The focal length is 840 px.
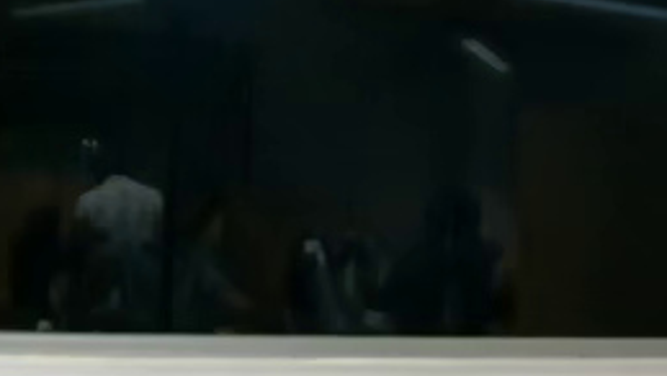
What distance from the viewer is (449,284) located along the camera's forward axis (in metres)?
0.90

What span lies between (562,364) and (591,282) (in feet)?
0.39

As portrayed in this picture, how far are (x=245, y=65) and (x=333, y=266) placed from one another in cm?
22.0

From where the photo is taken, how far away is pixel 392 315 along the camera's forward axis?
87.9 cm

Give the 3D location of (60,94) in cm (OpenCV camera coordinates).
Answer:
(-25.6, -8.8, 76.9)

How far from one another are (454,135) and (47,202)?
0.42 meters

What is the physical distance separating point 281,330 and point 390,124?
0.789 feet

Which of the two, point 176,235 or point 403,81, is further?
point 403,81

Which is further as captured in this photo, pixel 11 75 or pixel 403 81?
pixel 403 81

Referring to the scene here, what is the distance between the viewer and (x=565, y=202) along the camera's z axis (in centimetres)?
95.6

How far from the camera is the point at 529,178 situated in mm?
939

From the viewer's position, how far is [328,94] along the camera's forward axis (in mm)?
860

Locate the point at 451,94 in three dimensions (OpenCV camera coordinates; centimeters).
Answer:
(12.3, -9.8, 90.8)

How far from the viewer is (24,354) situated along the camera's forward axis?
0.73 meters

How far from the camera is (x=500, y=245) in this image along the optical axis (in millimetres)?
925

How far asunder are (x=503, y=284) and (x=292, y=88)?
0.32 metres

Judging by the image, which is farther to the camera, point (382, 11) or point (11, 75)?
point (382, 11)

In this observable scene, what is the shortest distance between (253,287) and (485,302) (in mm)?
260

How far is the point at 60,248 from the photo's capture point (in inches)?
30.16

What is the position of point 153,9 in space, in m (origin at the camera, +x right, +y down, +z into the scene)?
(-0.174, -0.171, 0.799)

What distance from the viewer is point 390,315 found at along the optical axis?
34.57 inches
